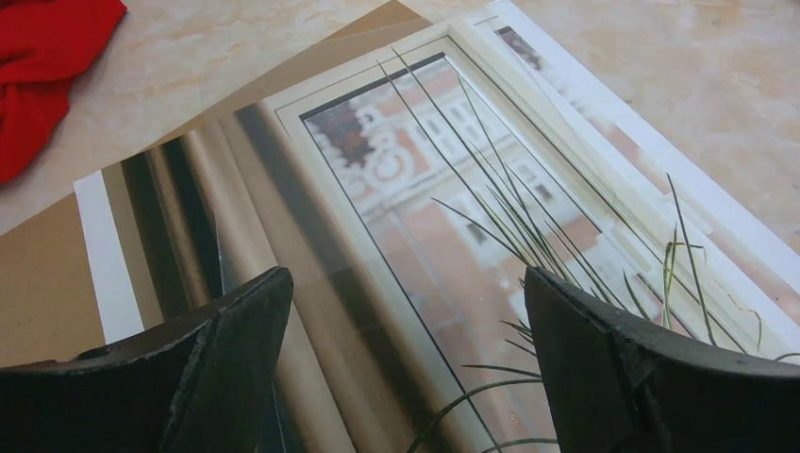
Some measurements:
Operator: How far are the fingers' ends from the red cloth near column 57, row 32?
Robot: About 27.5 cm from the red cloth near column 57, row 32.
